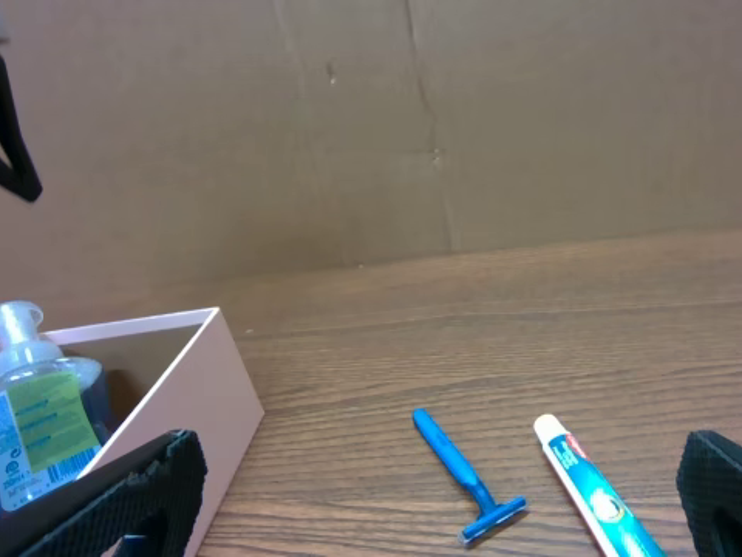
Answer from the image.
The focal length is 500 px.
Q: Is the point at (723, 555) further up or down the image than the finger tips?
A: Down
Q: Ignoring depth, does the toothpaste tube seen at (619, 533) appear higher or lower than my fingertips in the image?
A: Lower
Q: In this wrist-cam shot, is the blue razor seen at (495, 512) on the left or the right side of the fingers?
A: Right
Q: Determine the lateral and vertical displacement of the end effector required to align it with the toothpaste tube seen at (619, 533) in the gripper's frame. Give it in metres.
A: Right: 0.092 m; down: 0.150 m
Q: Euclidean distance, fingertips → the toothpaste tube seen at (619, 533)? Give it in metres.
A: About 0.204 m
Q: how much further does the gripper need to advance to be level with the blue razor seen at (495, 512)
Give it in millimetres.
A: About 130 mm
